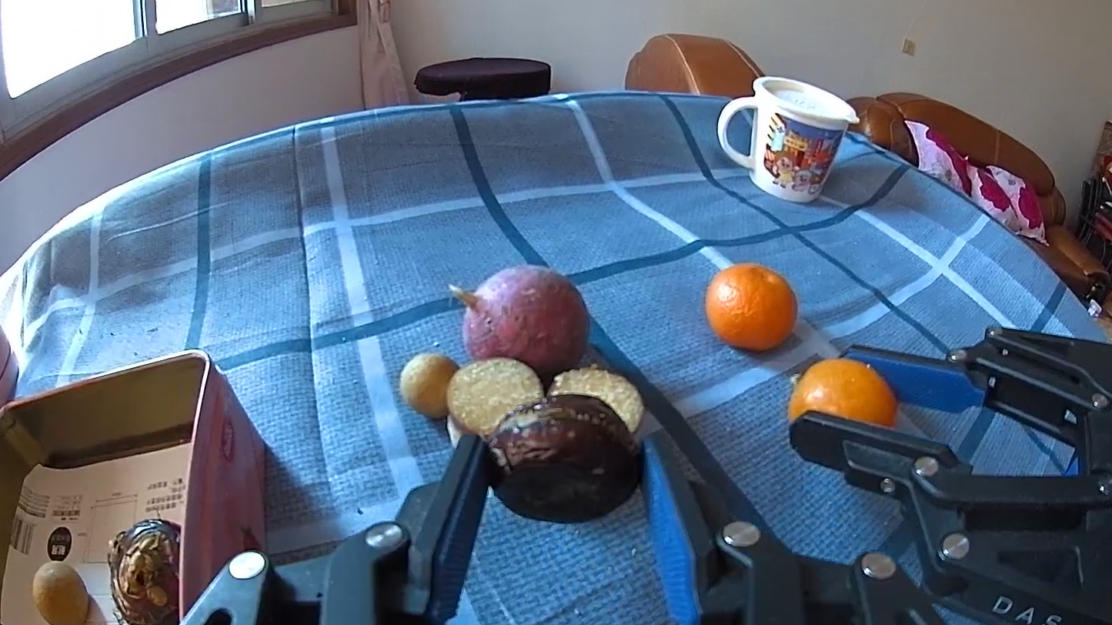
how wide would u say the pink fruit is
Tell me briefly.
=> Best guess: 49 mm.
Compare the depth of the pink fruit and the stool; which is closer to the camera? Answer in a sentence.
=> The pink fruit is closer.
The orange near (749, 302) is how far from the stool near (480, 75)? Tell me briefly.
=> approx 1874 mm
